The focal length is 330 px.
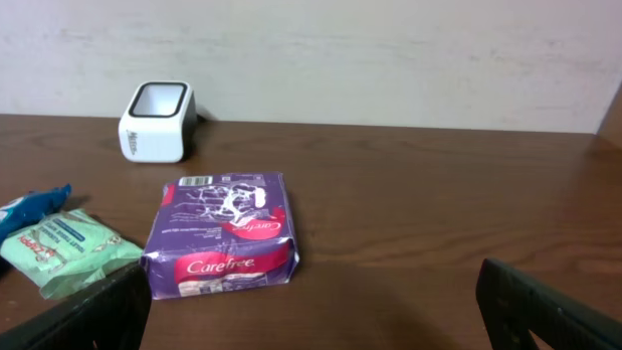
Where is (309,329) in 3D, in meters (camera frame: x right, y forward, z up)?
(-0.001, 0.258, -0.122)

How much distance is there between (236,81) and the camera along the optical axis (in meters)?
0.566

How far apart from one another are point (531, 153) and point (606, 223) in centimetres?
17.8

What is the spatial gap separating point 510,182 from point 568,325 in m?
0.459

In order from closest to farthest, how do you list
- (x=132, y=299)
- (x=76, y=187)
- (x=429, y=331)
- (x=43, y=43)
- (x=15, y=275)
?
(x=132, y=299)
(x=429, y=331)
(x=15, y=275)
(x=76, y=187)
(x=43, y=43)

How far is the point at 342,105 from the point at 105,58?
16.30 inches

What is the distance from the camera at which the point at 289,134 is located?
565 mm

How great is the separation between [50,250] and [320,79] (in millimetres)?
439

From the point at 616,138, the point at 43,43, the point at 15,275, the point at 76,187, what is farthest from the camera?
the point at 616,138

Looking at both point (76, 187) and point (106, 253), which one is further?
point (76, 187)

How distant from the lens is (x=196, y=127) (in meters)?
0.577

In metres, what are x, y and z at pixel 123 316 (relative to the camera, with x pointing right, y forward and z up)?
(-0.048, 0.082, -0.036)

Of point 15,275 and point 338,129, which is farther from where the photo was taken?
point 338,129

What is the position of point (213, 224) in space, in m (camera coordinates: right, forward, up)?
(-0.084, 0.279, -0.043)

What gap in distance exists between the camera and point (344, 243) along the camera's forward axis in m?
0.342

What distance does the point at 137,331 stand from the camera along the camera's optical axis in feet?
0.287

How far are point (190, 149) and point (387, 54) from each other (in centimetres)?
35.5

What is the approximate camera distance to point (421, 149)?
533mm

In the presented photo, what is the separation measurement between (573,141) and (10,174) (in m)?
0.894

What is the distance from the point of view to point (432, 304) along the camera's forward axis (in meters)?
0.282

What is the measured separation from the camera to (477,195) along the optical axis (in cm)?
42.8

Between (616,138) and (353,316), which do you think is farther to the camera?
(616,138)

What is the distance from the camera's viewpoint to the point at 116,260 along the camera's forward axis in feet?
0.911
